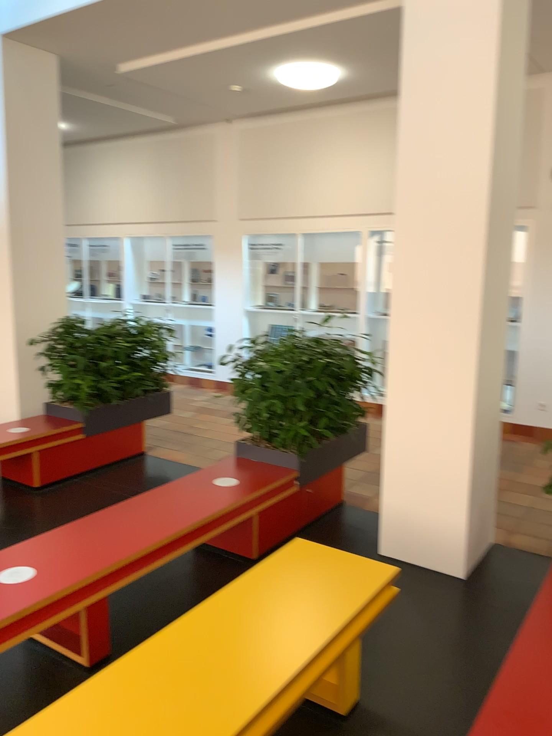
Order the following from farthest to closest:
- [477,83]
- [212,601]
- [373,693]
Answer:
[477,83] > [373,693] > [212,601]

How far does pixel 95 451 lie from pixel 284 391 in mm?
2013

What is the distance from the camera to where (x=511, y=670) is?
192cm

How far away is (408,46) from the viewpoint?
3.20m

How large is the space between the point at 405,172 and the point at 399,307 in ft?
2.37

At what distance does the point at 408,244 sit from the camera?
3311 millimetres

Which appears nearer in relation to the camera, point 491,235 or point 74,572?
point 74,572

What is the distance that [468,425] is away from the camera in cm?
330

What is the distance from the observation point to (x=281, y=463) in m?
3.91

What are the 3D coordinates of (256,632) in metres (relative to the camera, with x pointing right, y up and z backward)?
(-0.06, -0.93, -2.08)

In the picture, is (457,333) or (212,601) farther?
(457,333)

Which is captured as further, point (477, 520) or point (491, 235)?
point (477, 520)

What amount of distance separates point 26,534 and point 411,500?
8.15 ft

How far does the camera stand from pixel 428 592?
3.24 metres

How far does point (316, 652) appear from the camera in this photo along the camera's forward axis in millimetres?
1997

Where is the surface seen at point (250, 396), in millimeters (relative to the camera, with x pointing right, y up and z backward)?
(-159, -237, -3930)

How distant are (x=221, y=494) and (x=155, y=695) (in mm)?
1616

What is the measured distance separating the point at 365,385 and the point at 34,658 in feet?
8.73

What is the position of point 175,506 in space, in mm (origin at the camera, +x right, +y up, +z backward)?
(-523, -768, -3217)

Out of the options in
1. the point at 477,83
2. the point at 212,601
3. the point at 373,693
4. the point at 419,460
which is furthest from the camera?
the point at 419,460

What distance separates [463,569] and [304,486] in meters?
1.05

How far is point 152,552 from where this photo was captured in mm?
2801

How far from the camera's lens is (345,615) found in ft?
7.21
